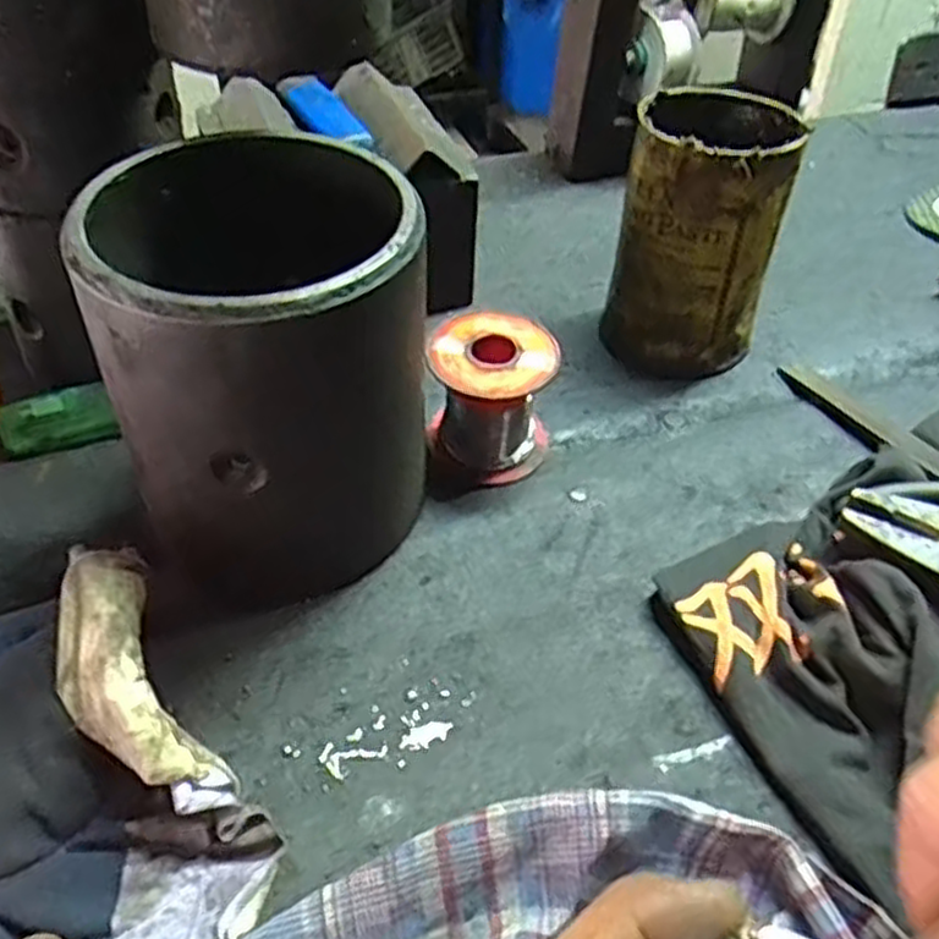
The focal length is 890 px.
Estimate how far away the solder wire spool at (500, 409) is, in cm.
37.8
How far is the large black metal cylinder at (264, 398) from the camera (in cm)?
32.2
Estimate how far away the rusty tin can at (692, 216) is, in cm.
42.9
